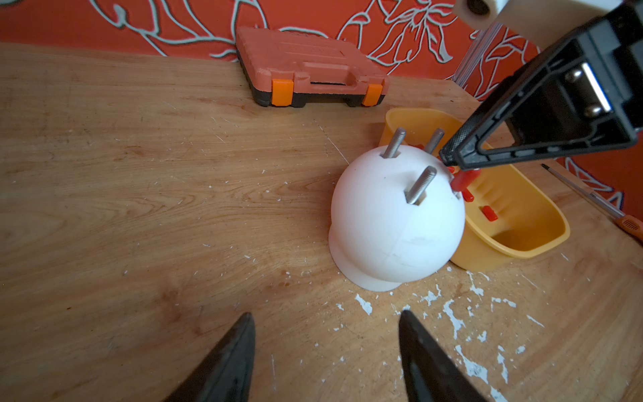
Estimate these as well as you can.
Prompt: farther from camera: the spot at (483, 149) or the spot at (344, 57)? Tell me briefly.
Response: The spot at (344, 57) is the more distant one.

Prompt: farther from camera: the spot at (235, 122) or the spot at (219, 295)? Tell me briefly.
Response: The spot at (235, 122) is the more distant one.

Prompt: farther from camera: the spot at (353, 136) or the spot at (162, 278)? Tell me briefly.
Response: The spot at (353, 136) is the more distant one.

